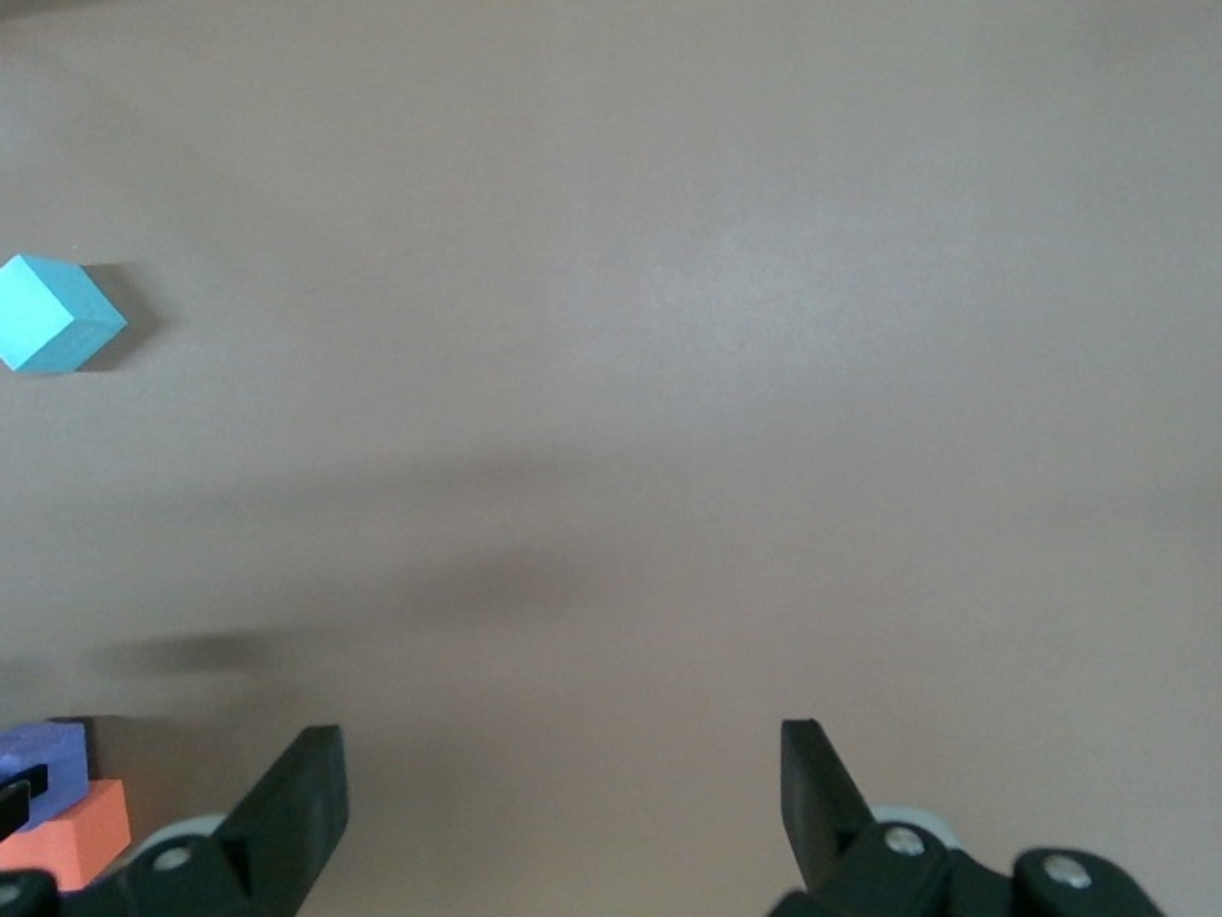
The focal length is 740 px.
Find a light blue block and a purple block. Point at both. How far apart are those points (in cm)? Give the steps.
Light blue block: pixel (58, 319), depth ≈ 52.7 cm
Purple block: pixel (41, 744), depth ≈ 55.7 cm
Offset across the image ≈ 31.9 cm
Depth offset = 55.7 − 52.7 = 3.0 cm
Straight-line distance = √(offset across the image² + depth offset²) = √(31.9² + 3.0²) = 32.0 cm
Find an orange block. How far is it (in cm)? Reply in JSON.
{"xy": [73, 845], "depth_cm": 54.5}
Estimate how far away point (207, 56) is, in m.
0.56
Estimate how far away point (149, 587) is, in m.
0.62
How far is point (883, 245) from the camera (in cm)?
56.7
